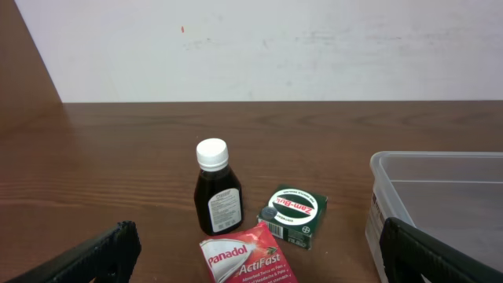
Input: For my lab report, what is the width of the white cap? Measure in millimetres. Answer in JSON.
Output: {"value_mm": 29}
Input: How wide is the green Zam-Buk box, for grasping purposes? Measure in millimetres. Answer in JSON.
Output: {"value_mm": 61}
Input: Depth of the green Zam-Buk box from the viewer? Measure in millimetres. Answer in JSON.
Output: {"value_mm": 283}
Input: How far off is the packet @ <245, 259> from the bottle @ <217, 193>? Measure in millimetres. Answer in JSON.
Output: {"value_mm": 67}
